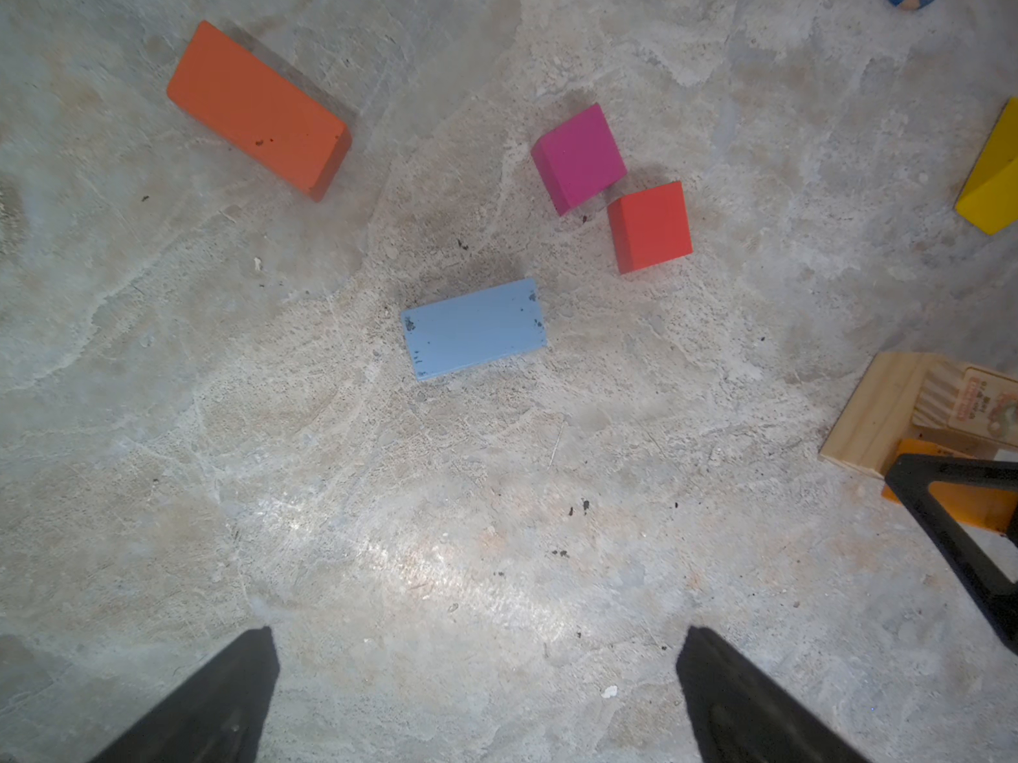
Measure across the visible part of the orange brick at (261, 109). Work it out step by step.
Actual size ~ 3.0 cm
Endpoints: (236, 146), (284, 78)
Size in the image = sqrt((284 - 236)**2 + (146 - 78)**2) = 83 px
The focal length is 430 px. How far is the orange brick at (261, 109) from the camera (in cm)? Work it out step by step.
Distance from the camera = focal length * actual size / size in the image = 430 * 3.0 / 83 = 15.5 cm
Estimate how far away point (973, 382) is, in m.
0.191
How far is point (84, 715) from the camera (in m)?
0.206
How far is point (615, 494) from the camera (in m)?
0.225
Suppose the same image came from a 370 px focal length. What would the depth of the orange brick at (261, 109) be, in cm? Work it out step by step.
Distance from the camera = focal length * actual size / size in the image = 370 * 3.0 / 83 = 13.4 cm
